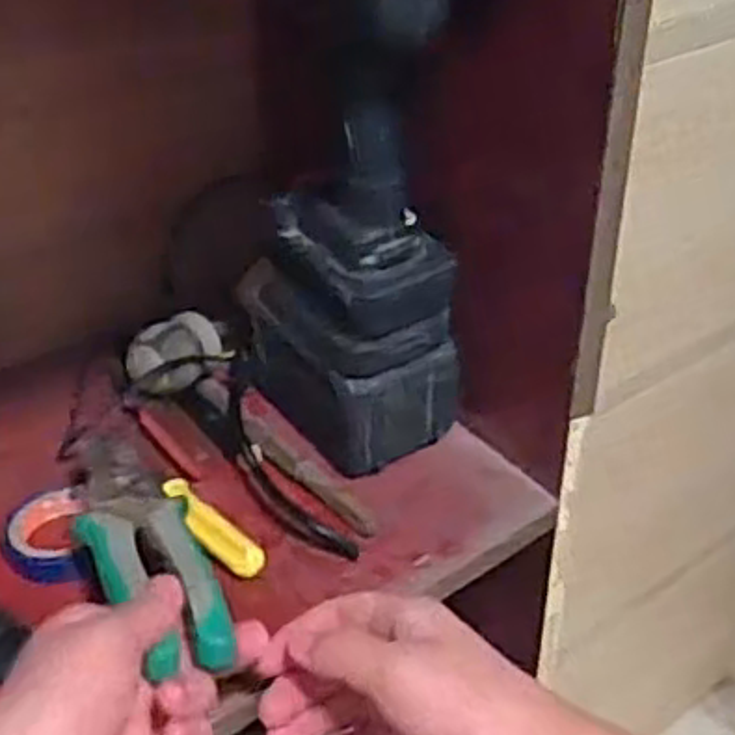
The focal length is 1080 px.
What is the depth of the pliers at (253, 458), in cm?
59.9
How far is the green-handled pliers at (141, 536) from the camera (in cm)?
49.8
